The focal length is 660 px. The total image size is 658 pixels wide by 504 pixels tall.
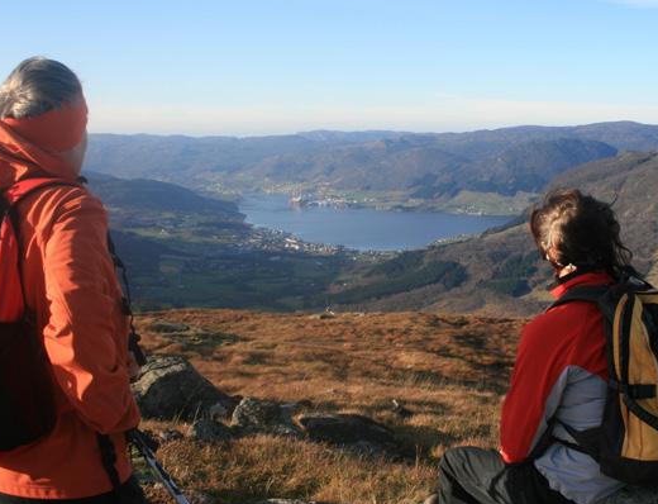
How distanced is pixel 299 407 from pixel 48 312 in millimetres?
10437

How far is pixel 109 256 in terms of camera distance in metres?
3.03

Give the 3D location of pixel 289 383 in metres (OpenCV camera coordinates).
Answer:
(-1.20, 3.95, 20.11)

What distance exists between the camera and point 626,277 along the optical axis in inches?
159

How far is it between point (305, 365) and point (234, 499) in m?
17.9

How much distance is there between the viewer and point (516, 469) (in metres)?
4.01

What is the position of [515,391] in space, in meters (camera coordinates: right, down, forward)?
(1.12, 0.83, 3.96)

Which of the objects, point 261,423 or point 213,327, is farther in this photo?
point 213,327

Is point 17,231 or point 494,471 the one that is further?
point 494,471

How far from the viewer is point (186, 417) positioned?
1197 cm

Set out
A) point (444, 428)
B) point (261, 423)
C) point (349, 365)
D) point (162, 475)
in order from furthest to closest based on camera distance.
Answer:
point (349, 365) > point (444, 428) > point (261, 423) > point (162, 475)

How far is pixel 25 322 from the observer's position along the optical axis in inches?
116

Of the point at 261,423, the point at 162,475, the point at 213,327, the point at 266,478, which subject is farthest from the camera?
the point at 213,327

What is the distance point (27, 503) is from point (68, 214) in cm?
131

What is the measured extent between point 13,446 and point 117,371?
0.53 metres

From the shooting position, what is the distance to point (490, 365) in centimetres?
2724

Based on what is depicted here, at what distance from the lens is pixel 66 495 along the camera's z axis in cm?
300

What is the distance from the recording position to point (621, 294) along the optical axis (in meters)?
3.77

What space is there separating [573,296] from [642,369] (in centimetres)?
54

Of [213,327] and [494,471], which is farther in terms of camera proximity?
[213,327]

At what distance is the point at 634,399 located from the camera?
3.63 meters

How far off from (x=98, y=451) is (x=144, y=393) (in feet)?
29.9

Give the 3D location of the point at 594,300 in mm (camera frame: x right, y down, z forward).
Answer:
(1531, 281, 3806)
